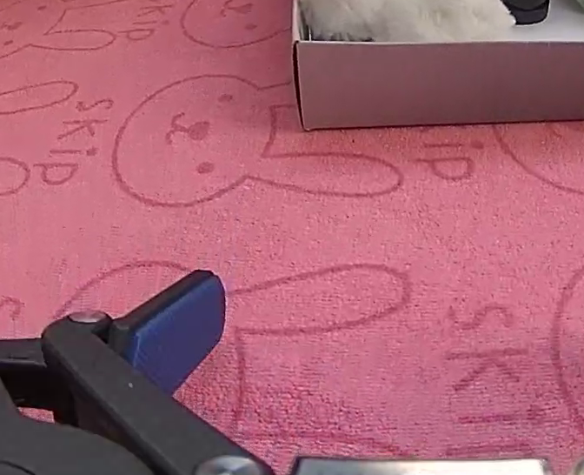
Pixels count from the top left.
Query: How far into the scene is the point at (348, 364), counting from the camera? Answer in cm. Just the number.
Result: 16.2
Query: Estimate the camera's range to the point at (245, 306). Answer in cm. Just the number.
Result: 17.9
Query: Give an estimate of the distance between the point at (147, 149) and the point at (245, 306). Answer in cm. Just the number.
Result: 8.4
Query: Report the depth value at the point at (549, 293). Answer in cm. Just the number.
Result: 16.9
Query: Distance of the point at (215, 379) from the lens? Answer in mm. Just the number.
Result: 163
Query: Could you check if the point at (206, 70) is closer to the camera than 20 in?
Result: yep
